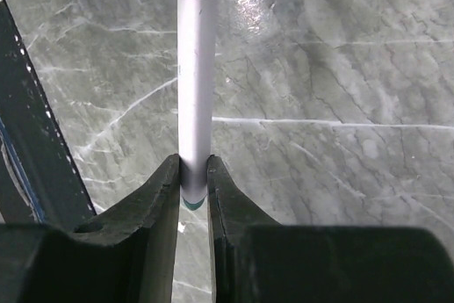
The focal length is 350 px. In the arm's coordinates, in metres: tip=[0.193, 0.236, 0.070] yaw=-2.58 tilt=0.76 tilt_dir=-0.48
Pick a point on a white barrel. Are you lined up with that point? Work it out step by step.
White barrel: pixel (198, 88)
Going straight down, the gripper lands at: (242, 131)
Offset right in the image ≈ 0.010 m (measured in the arm's xy plane; from this camera angle, the point appears left of the landing spot)
Offset up in the image ≈ 0.035 m
Image right, in the arm's axes = (cos(yaw), sin(yaw)) = (cos(-2.58), sin(-2.58)) = (-0.846, -0.533)
Image up, in the arm's axes = (-sin(yaw), cos(yaw)) = (0.533, -0.846)
Move = offset right × image right + offset up × image up = 0.010 × (-0.846, -0.533) + 0.035 × (0.533, -0.846) = (0.010, -0.035) m
Target = tip + move = (0.193, 0.236) + (0.010, -0.035) = (0.203, 0.201) m
Length of the move = √(0.010² + (-0.035)²) = 0.036 m
Lined up (within 0.02 m)? 0.036 ≥ 0.02, so no
